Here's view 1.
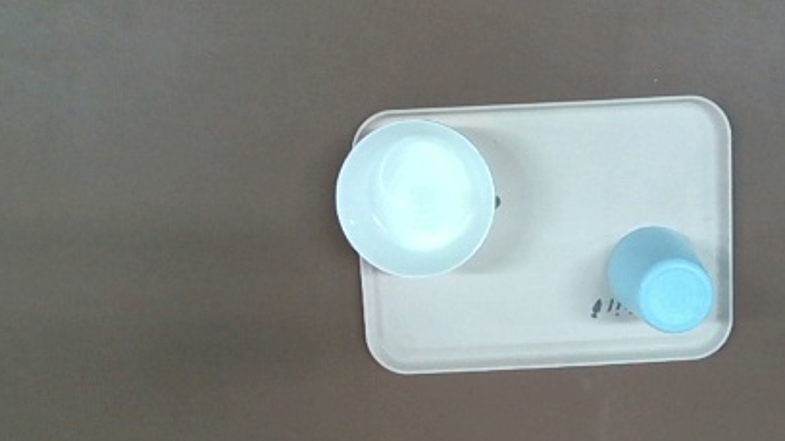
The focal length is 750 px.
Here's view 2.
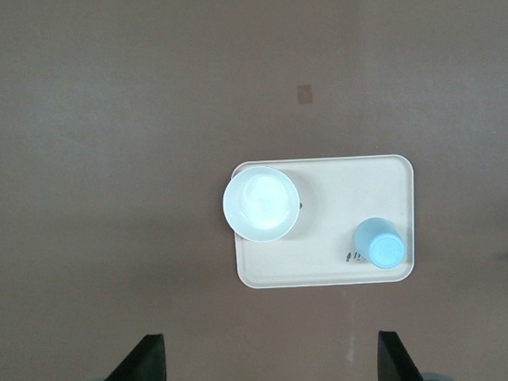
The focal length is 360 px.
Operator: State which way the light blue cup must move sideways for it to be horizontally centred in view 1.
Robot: Left
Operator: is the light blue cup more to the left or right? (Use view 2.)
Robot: Right
